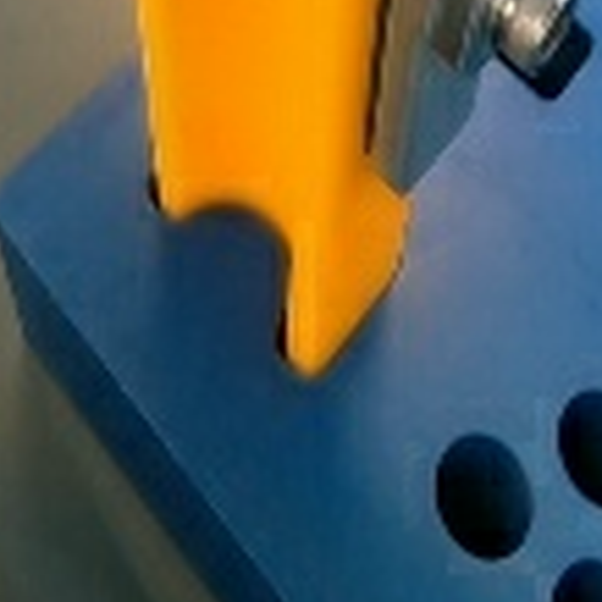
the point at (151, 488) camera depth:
19.9 centimeters
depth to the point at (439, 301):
18.3 centimeters
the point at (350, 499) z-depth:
16.6 centimeters
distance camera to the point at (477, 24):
10.9 centimeters
